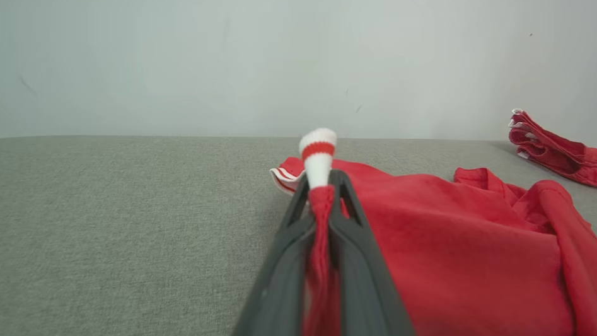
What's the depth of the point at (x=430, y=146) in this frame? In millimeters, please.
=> Seen from the camera, the point at (x=430, y=146) lies at a depth of 463 mm.
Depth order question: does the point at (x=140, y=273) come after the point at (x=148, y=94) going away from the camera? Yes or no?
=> No.
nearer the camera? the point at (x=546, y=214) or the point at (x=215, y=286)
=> When the point at (x=546, y=214) and the point at (x=215, y=286) are compared by distance to the camera, the closer is the point at (x=215, y=286).
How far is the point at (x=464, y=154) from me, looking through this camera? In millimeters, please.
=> From the look of it, the point at (x=464, y=154) is 450 mm from the camera.
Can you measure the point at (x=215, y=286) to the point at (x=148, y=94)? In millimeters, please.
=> A straight line from the point at (x=215, y=286) to the point at (x=148, y=94) would be 404 mm long.
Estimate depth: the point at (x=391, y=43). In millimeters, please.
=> The point at (x=391, y=43) appears at a camera distance of 550 mm.
